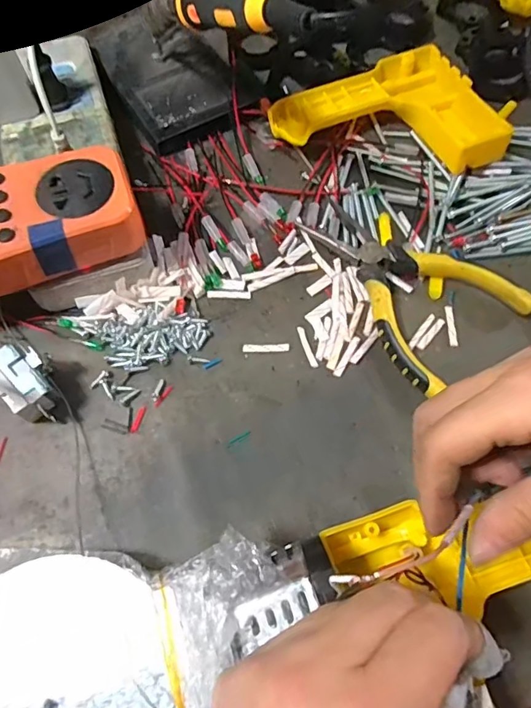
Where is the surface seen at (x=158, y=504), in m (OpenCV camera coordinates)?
(-0.058, 0.081, 0.260)

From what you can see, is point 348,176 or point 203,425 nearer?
point 203,425

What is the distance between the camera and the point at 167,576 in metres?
0.22

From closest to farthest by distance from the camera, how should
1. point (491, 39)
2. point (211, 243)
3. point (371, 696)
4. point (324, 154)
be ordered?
point (371, 696) < point (211, 243) < point (324, 154) < point (491, 39)

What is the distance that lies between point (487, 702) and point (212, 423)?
176 millimetres

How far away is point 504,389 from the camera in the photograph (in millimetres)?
174

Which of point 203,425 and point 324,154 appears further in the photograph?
point 324,154

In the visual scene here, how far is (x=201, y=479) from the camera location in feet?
0.87

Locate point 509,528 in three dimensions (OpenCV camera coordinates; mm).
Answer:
(89, 64, 176)

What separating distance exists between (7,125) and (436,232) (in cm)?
30.5

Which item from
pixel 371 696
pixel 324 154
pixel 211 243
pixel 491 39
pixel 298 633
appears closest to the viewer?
pixel 371 696

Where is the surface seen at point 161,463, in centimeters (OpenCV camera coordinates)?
(-5.8, 6.1, 26.9)

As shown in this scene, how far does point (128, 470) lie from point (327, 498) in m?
0.11

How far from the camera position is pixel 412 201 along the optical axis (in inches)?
13.53

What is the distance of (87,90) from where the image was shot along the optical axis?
0.35 m

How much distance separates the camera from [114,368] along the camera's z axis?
0.946 feet

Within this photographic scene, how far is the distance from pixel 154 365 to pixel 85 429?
2.10 inches

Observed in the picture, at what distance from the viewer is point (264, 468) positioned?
0.27 meters

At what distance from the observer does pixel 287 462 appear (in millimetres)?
271

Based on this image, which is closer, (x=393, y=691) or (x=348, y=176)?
(x=393, y=691)

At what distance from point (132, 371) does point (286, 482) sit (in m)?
0.11

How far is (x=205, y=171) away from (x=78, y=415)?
0.20m

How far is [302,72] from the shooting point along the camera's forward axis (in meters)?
0.40
